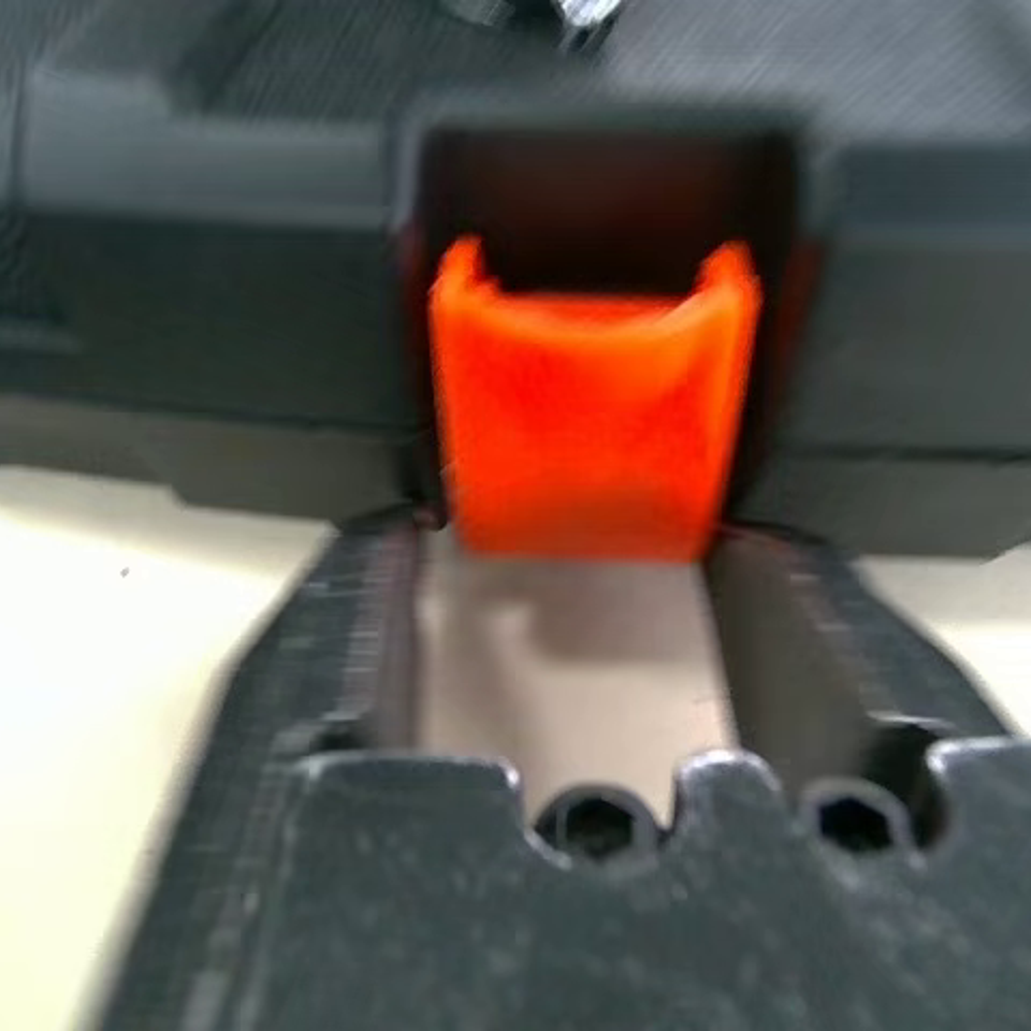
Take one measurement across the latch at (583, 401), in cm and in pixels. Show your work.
True size ≈ 2.9 cm
Edges: (436, 400), (741, 403)
Size in pixels = √((741 − 436)² + (403 − 400)²) = 305 px
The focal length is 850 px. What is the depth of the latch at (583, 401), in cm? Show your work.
Distance = focal length × true size / size in pixels = 850 × 2.9 / 305 = 8.1 cm
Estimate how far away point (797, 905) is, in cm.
4.1
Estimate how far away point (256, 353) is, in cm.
8.4
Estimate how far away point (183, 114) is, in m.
0.074
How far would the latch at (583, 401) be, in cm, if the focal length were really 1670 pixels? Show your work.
Distance = focal length × true size / size in pixels = 1670 × 2.9 / 305 = 15.9 cm
